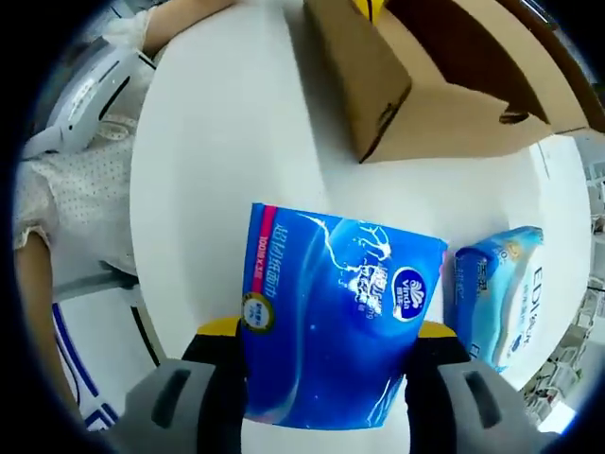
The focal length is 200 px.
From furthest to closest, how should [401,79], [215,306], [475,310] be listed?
[215,306], [475,310], [401,79]

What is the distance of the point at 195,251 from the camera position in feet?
0.440

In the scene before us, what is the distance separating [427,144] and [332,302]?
0.110 metres

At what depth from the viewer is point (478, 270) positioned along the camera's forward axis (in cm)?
10.0

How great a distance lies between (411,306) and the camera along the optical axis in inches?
2.63

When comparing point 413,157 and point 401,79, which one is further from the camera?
point 413,157

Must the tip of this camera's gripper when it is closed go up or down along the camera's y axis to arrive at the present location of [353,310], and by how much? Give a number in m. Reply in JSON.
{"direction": "up", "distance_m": 0.027}

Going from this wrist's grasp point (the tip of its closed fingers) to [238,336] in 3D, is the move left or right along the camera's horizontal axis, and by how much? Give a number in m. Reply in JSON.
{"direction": "left", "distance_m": 0.050}

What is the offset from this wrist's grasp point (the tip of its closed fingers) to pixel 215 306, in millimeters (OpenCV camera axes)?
(-94, 5, 5)

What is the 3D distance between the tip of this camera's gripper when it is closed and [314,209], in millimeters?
72

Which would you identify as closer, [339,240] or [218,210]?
[339,240]

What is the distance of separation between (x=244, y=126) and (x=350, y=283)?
0.474 feet

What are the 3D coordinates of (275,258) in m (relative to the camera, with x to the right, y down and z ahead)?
(-0.015, 0.010, 0.068)

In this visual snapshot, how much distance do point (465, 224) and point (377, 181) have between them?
0.292ft

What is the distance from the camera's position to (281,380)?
0.216ft

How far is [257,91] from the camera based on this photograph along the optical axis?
139 millimetres

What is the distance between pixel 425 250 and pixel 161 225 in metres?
0.192

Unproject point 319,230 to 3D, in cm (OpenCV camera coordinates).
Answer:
(0.0, 0.0, 6.7)

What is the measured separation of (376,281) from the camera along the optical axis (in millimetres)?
66

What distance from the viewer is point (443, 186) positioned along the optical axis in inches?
5.47

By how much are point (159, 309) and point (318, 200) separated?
18.0 cm

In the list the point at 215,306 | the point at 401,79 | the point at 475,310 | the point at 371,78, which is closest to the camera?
the point at 401,79

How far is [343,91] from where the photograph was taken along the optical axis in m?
0.125

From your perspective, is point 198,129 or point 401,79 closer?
point 401,79

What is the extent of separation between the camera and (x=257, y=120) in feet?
0.452

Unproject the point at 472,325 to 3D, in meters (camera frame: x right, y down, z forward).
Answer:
(0.111, 0.069, 0.101)

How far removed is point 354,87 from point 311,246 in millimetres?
105
